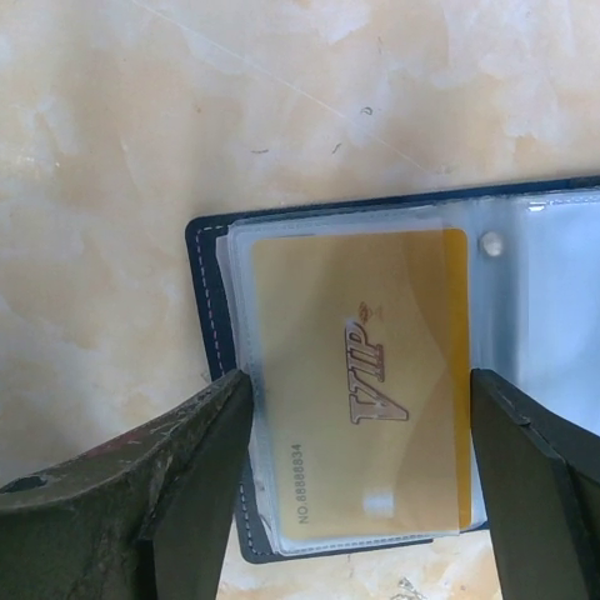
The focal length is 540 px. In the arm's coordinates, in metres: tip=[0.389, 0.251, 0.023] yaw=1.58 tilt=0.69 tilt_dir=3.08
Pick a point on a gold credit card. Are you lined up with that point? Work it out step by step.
Gold credit card: pixel (363, 293)
Where the gripper would land if it went straight down: (362, 378)
Offset right in the picture ≈ 0.000 m
Offset up in the picture ≈ 0.024 m
Picture right, in the arm's axes = (cos(yaw), sin(yaw)) = (cos(1.58), sin(1.58)) = (-0.009, 1.000)
Picture up, in the arm's axes = (-sin(yaw), cos(yaw)) = (-1.000, -0.009)
Move = offset right · picture right + offset up · picture up = 0.000 · (-0.009, 1.000) + 0.024 · (-1.000, -0.009) = (-0.024, 0.000) m
Target = tip + move = (0.389, 0.251) + (-0.024, 0.000) = (0.365, 0.251) m
Length of the move = √((-0.024)² + 0.000²) = 0.024 m
Lined up (within 0.02 m)? 0.024 ≥ 0.02, so no
